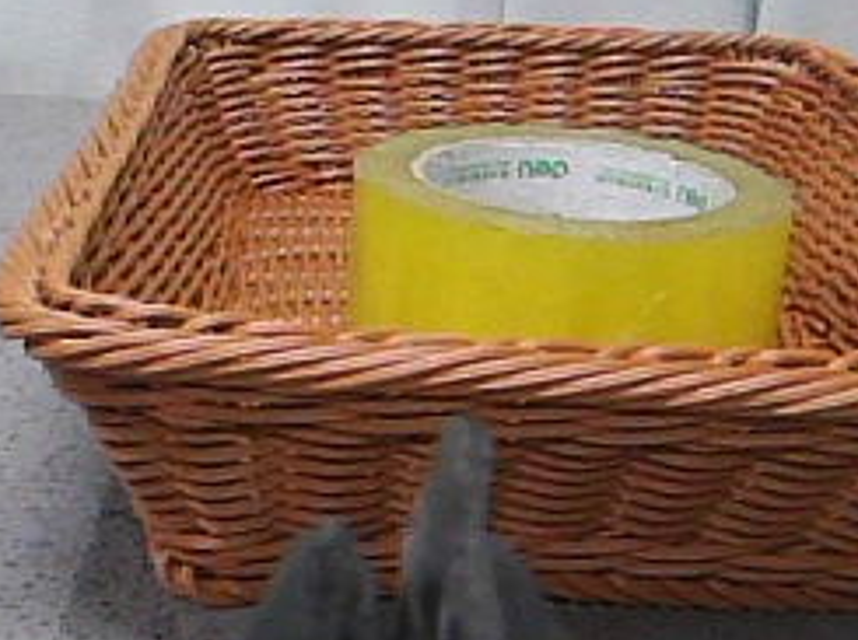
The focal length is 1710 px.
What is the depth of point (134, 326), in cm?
30.3
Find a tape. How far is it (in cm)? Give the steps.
Location: (527, 232)
Endpoints: (356, 226), (790, 241)
Size in the image = √((790 - 356)² + (241 - 226)²) = 434 px
Actual size ≈ 10.5 cm
Distance = focal length · actual size / size in the image = 1710 · 10.5 / 434 = 41.4 cm
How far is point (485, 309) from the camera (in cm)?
39.2
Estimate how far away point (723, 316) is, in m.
0.40
